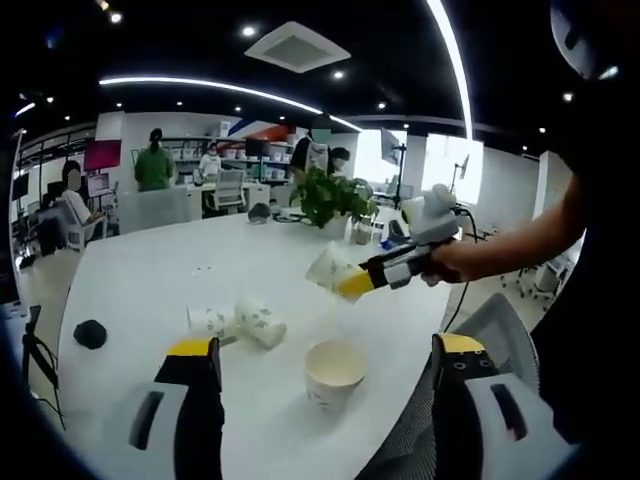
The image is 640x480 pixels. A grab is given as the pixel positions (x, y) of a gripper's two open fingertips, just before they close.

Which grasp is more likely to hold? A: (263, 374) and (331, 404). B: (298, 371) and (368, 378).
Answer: B

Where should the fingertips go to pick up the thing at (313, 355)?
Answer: [[297, 366], [368, 380]]

